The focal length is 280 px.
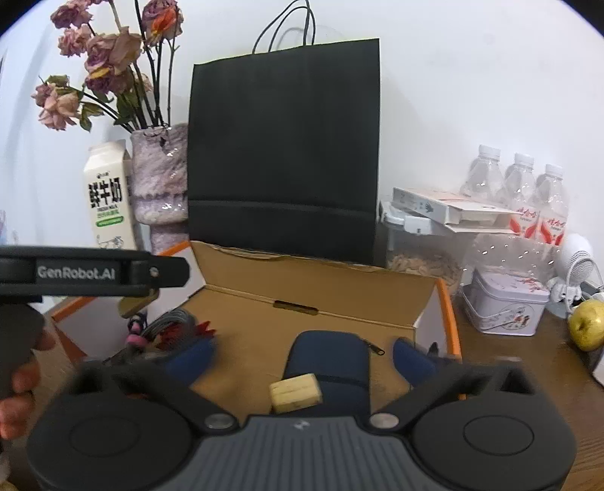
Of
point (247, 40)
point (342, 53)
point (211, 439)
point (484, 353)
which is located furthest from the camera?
point (247, 40)

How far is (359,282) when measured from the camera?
0.30 meters

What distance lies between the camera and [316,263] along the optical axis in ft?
1.02

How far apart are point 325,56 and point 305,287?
26.8cm

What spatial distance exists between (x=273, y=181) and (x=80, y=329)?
10.48 inches

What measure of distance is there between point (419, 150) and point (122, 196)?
0.44m

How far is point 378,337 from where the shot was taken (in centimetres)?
29.1

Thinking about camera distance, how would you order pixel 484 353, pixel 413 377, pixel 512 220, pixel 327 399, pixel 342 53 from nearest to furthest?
pixel 413 377
pixel 327 399
pixel 342 53
pixel 484 353
pixel 512 220

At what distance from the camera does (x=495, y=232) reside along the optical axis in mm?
235

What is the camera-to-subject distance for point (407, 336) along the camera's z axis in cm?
28.9

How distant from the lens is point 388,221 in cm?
29.6

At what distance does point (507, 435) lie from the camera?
41mm

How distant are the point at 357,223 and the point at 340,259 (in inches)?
1.87

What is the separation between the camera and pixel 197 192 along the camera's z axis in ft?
1.14

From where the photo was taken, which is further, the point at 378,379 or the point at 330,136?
the point at 330,136

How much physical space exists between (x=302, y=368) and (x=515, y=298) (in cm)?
25.8

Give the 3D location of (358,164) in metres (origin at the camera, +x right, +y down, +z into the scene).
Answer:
(0.057, -0.113, 0.274)

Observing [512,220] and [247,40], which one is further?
[247,40]

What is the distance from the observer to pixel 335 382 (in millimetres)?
197

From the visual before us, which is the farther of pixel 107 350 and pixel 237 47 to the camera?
pixel 237 47

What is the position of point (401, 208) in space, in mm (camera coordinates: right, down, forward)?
(119, -77, 319)

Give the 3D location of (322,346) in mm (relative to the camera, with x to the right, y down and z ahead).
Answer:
(17, 64, 237)

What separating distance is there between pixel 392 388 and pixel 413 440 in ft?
0.65
